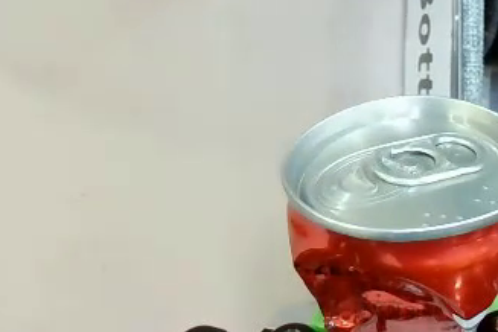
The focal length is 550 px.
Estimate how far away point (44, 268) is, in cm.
35.6
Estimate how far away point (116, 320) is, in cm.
35.3
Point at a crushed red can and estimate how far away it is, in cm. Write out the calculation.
Pixel: (410, 189)
Opposite edges: (290, 248), (497, 294)
Apparent size = sqrt((497 - 290)**2 + (294 - 248)**2) = 212 px
Actual size ~ 4.5 cm
Distance from the camera = focal length * actual size / apparent size = 550 * 4.5 / 212 = 11.7 cm
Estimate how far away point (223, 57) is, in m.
0.348
